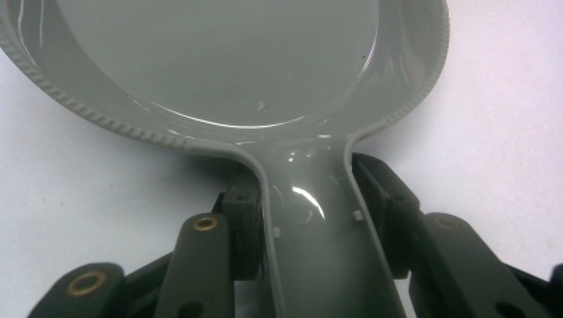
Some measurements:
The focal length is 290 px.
### Depth to the spot at pixel 298,64, please.
A) 27.9cm B) 6.1cm C) 13.1cm
C

### Please report the distance between the lens and the spot at pixel 396,187.
A) 4.6cm B) 7.6cm
B

### I want to know how far the spot at pixel 122,206 is from the spot at pixel 424,176.
A) 3.5cm B) 6.6cm C) 23.7cm D) 12.5cm
D

### what is distance of the spot at pixel 37,228 to the camera
A) 6.6cm B) 10.8cm
B

### Roughly how far is the spot at pixel 518,121 from the spot at pixel 298,64 in the actual scene?
A) 19.1cm B) 33.0cm C) 11.1cm D) 56.8cm
C

### Distance of the spot at pixel 535,237 from the lens?
A) 11.8cm B) 22.8cm
A

